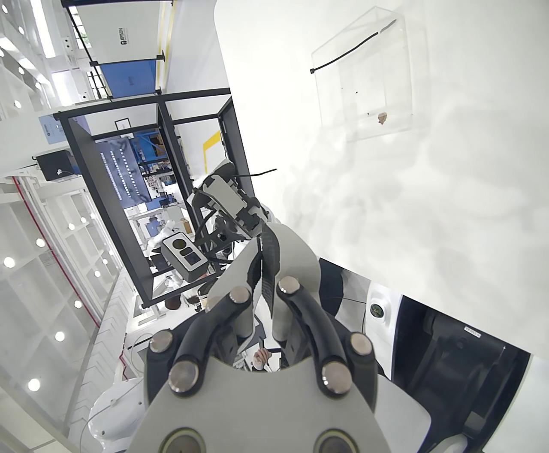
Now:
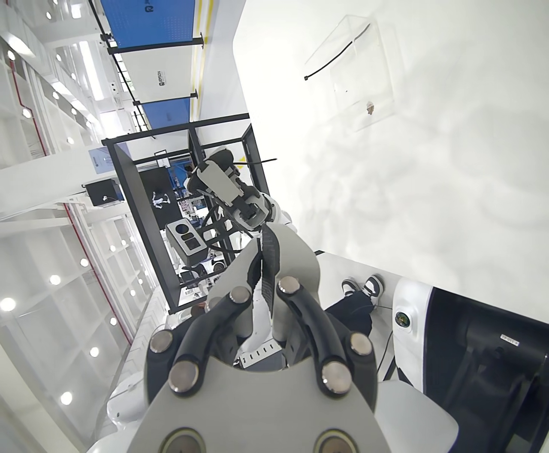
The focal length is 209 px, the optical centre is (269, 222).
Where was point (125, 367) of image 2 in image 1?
[94, 349]
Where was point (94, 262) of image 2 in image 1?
[51, 242]
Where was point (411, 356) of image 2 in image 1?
[383, 343]
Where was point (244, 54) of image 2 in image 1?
[228, 23]
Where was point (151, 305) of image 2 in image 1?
[118, 286]
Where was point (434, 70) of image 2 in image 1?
[466, 93]
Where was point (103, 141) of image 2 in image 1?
[56, 114]
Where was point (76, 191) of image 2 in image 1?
[26, 163]
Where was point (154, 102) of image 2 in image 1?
[114, 63]
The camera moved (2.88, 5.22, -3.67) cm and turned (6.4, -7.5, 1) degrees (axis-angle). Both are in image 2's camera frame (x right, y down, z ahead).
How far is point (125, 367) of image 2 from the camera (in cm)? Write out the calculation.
In image 1: (94, 349)
Lens distortion: too large to triangulate
Depth by eye ≈ 340.2 cm
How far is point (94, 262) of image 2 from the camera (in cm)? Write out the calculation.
In image 1: (51, 242)
Lens distortion: too large to triangulate
Depth by eye ≈ 381.9 cm
